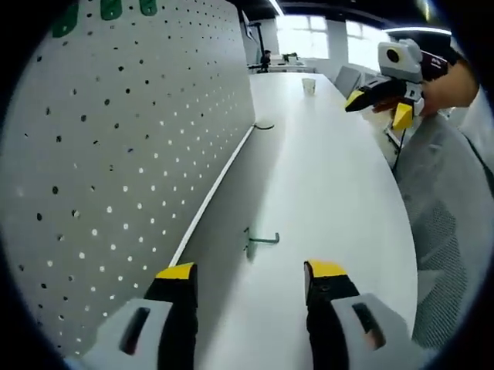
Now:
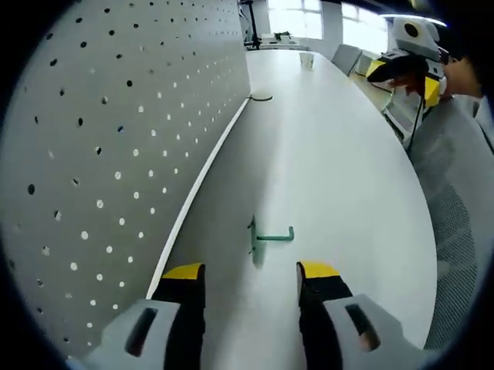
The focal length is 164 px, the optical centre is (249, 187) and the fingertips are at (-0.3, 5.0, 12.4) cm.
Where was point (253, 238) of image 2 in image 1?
[247, 240]
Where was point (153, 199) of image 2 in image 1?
[153, 210]
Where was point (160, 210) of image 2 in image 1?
[158, 220]
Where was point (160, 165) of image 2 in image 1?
[161, 182]
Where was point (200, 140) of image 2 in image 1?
[198, 164]
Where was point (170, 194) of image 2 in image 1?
[169, 208]
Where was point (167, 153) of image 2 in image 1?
[167, 173]
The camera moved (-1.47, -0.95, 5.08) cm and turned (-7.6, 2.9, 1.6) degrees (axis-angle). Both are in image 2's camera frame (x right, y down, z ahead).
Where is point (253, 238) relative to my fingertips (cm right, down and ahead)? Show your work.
Match in image 1: (247, 240)
Lens distortion: small
Corrected for the turn = (247, 240) rotated by (7.6, -2.9, -1.6) degrees = (240, 217)
Disparity in y = 217 - 238 = -21 px
Pixels from centre = 217 - 187 = 30 px
Depth = (focal length · move down - pixels from centre · move ahead) / disparity = (164 · (-0.95) - 30 · 5.08) / (-21) = (-155.8 - 152.4) / (-21) = -308.2 / (-21) = 14.7 cm
Right of the camera = (x - centre x) · depth / focal length = (253 - 249) · 14.7 / 164 = 0.4 cm
Down from the camera = (y - centre y) · depth / focal length = (238 - 187) · 14.7 / 164 = 4.6 cm
Offset = (right, down, depth) - fingertips = (0.4, 4.6, 14.7) - (-0.3, 5.0, 12.4) = (0.7, -0.4, 2.3) cm
Between the fingers? no
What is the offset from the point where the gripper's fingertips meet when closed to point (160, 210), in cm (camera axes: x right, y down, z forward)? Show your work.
Match in image 1: (158, 220)
Lens distortion: too large to triangulate
Depth by eye ≈ 14.3 cm
Right of the camera ≈ -8.8 cm
Down from the camera ≈ 2.2 cm
Offset = (right, down, depth) - fingertips = (-8.8, 2.2, 14.3) - (-0.3, 5.0, 12.4) = (-8.5, -2.8, 1.9) cm
Between the fingers? no
